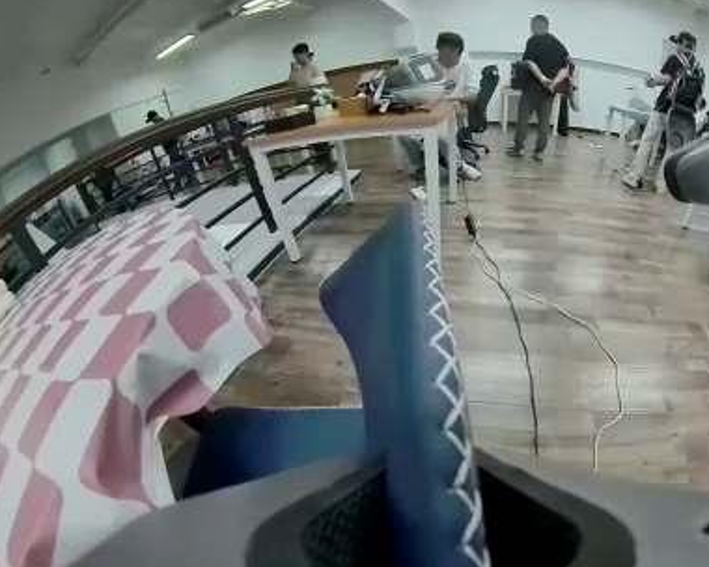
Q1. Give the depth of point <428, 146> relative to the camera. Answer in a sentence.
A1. The distance between the lens and point <428, 146> is 3.7 ft.

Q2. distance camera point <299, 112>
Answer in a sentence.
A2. The z-distance from the camera to point <299, 112> is 4.4 ft.

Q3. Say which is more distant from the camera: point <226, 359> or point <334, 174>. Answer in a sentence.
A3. Of point <226, 359> and point <334, 174>, the more remote from the camera is point <334, 174>.

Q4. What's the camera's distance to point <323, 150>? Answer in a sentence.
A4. The distance from the camera to point <323, 150> is 8.7 ft.

